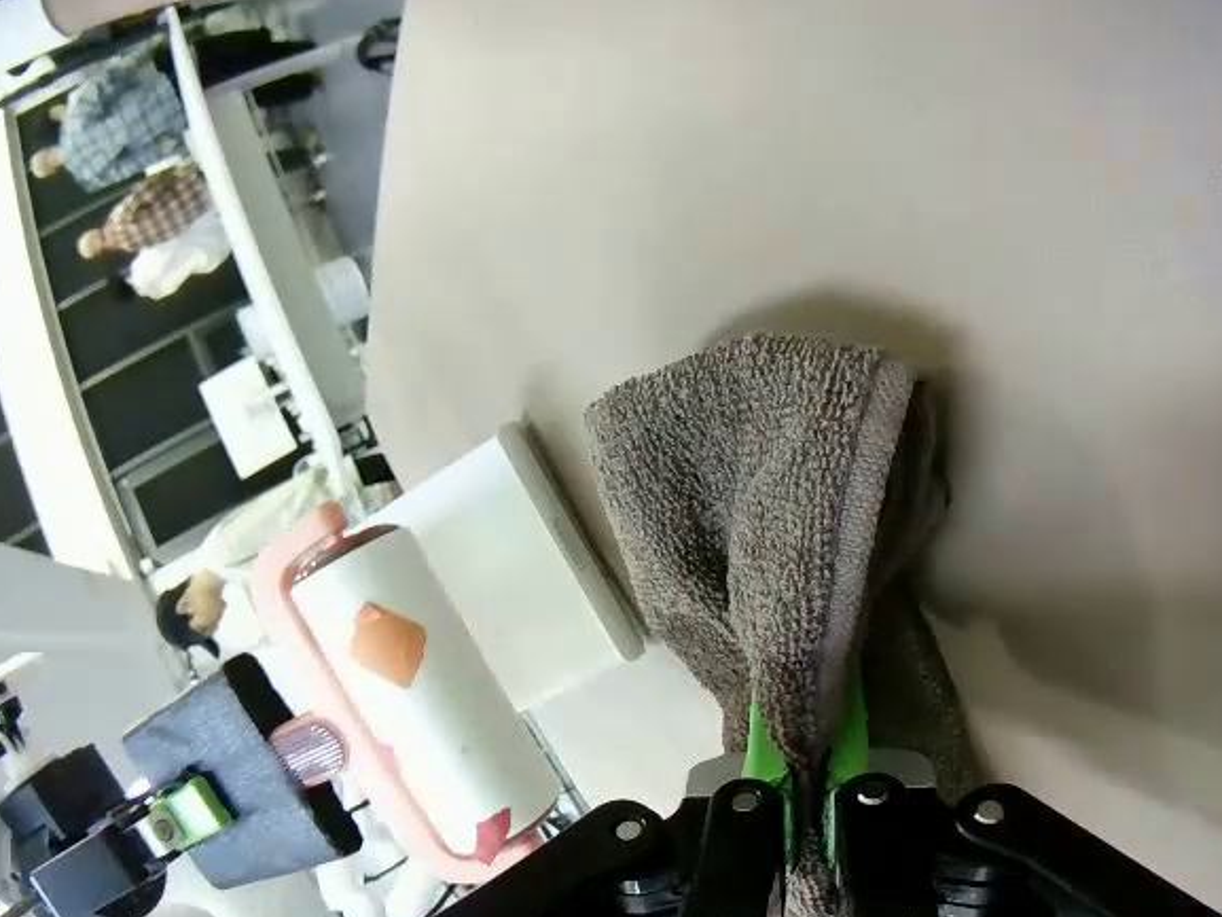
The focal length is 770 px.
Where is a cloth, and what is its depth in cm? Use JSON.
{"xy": [771, 507], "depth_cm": 11.8}
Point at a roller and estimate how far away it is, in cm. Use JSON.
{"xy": [399, 666], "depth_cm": 21.6}
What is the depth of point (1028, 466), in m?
0.11
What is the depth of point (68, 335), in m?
4.25
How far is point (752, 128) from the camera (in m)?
0.12
